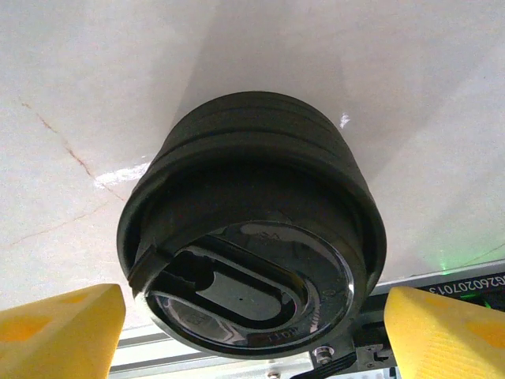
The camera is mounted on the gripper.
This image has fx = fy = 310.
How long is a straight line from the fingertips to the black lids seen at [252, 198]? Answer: Approximately 0.033 m.
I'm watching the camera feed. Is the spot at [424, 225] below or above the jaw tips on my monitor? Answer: Above.
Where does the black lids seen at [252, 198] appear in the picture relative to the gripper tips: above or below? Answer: Above.
